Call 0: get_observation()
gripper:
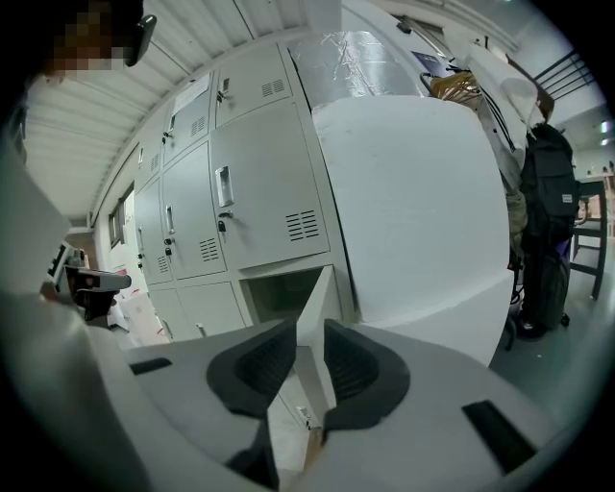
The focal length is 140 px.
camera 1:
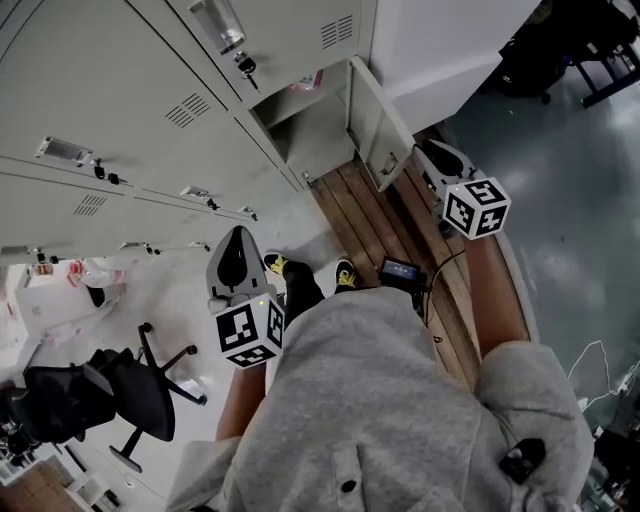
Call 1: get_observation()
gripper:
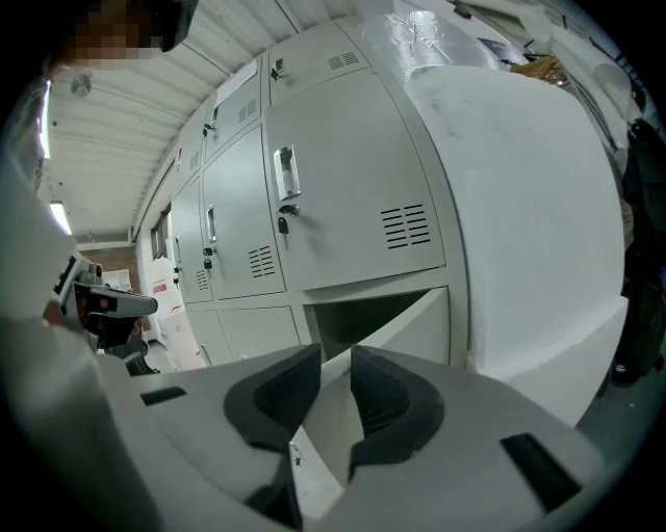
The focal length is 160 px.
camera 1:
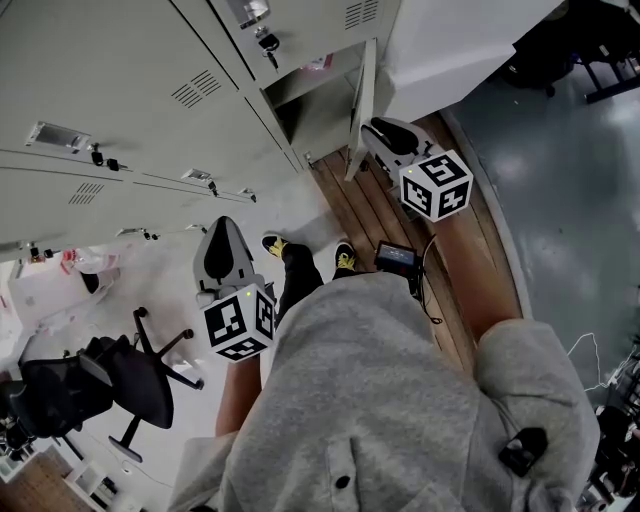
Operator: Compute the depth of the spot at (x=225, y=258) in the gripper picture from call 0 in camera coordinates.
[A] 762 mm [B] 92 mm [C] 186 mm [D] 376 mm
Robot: D
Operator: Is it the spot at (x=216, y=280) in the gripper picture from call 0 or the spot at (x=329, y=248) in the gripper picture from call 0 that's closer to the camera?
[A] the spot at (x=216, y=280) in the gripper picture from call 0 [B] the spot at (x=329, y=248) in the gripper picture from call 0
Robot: B
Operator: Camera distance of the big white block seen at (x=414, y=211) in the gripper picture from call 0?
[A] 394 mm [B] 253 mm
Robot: B
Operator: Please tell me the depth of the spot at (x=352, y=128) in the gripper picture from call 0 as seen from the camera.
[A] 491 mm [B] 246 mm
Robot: B
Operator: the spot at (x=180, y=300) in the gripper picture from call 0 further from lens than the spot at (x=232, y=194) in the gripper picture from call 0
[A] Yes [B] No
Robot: A
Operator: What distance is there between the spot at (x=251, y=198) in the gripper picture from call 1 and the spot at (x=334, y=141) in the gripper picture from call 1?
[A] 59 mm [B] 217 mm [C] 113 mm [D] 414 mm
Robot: B
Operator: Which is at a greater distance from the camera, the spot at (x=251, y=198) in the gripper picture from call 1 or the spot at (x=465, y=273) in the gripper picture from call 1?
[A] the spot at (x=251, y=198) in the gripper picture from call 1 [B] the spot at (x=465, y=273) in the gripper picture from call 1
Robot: A
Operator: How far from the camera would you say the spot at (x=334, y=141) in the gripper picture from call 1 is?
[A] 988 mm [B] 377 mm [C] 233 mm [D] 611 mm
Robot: C
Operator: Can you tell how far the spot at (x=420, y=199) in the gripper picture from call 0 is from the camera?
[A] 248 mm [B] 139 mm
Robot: A
